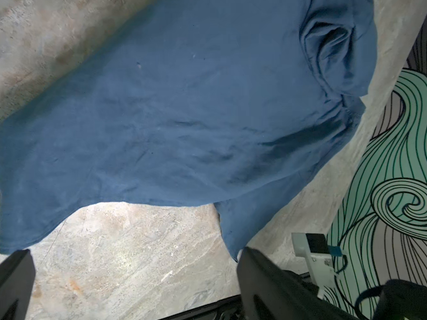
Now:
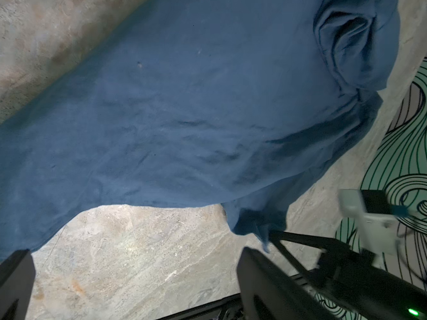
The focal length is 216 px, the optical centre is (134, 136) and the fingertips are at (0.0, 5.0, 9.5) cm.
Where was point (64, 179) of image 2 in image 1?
[66, 172]
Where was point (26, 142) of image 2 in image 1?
[31, 135]
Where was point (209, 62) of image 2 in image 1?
[203, 65]
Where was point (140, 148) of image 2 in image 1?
[138, 145]
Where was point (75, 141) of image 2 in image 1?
[77, 135]
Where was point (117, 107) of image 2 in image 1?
[117, 104]
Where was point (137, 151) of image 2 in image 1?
[135, 149]
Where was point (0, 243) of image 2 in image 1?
[3, 233]
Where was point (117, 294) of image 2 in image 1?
[114, 294]
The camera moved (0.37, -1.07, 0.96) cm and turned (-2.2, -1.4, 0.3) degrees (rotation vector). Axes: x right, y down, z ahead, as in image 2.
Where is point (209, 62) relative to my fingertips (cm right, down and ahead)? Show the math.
Match in image 1: (203, 65)
Lens distortion: small
With the camera's turn undone = (203, 65) rotated by (2.2, 1.4, -0.3) degrees = (209, 55)
Disparity in y = 55 - 62 = -7 px, too small to triangulate
Estimated depth ≈ 21.7 cm
Right of the camera ≈ 7.6 cm
Down from the camera ≈ -7.0 cm
From the fingertips = (right, down, depth) - fingertips = (7.6, -7.0, 21.7) - (0.0, 5.0, 9.5) = (7.6, -12.0, 12.2) cm
Would closing now pinch that exact spot? no
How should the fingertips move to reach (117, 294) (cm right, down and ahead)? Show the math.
Match in image 1: (114, 294)
Lens distortion: small
With the camera's turn undone = (114, 294) rotated by (2.2, 1.4, -0.3) degrees = (121, 281)
Disparity in y = 281 - 294 = -13 px
Pixels from centre = 281 - 136 = 145 px
Depth = (focal length × move down - pixels from centre × move ahead) / disparity = (216 × (-1.07) - 145 × 0.96) / (-13) = (-231.12 - 139.2) / (-13) = -370.32 / (-13) = 28.5 cm
Right of the camera ≈ -2.3 cm
Down from the camera ≈ 19.6 cm
From the fingertips = (right, down, depth) - fingertips = (-2.3, 19.6, 28.5) - (0.0, 5.0, 9.5) = (-2.3, 14.6, 19.0) cm
Would closing now pinch that exact spot? no
